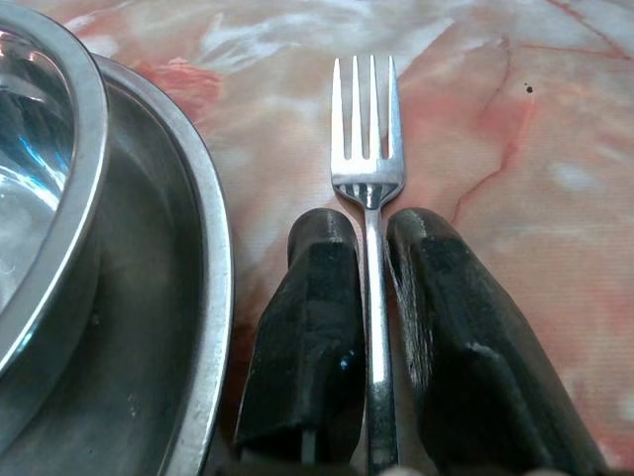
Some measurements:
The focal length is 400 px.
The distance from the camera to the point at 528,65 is 0.159 meters.
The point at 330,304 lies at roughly 0.065 meters from the camera.
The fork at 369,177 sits 0.129 meters from the camera.
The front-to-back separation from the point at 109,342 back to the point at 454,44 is 0.076 meters.
